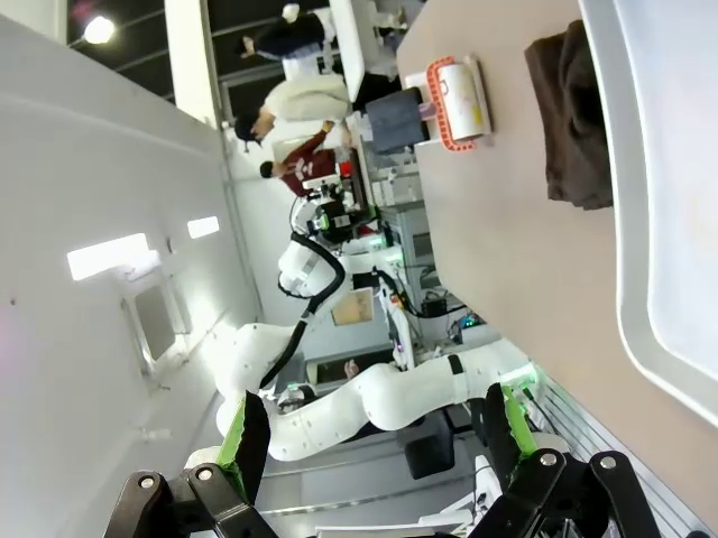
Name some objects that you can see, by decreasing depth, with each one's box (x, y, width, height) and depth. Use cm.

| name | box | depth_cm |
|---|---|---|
| black office chair | [404, 409, 68, 71] | 283.7 |
| white cylindrical container | [438, 64, 46, 77] | 49.4 |
| dark brown cloth | [525, 20, 88, 190] | 30.8 |
| white plastic tray | [581, 0, 137, 426] | 20.3 |

